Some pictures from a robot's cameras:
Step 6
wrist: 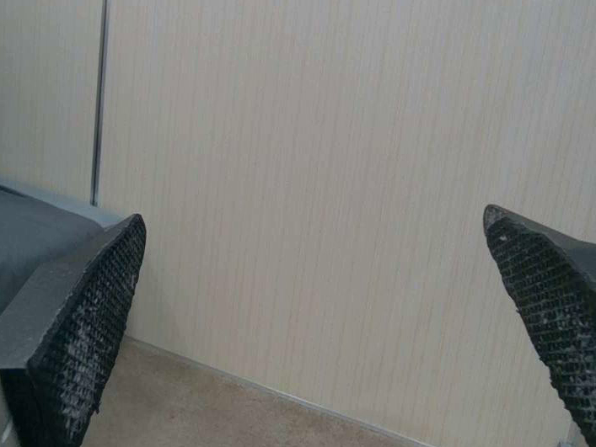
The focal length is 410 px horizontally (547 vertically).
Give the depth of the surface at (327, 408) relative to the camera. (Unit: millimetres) 1120
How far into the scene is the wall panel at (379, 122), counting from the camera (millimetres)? 990
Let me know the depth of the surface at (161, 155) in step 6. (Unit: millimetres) 1122
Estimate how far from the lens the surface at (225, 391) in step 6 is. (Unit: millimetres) 1094
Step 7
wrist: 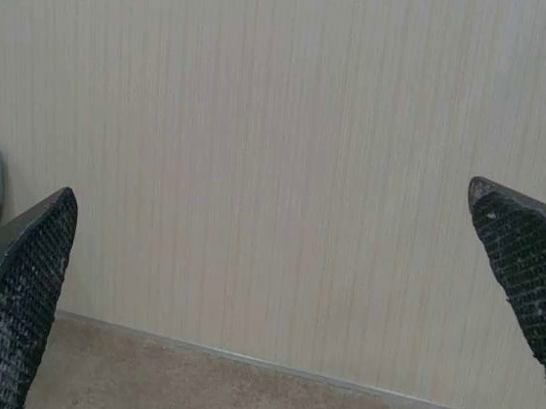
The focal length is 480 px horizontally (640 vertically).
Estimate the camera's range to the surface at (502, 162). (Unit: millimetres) 844
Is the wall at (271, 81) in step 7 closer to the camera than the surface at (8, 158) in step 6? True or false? true
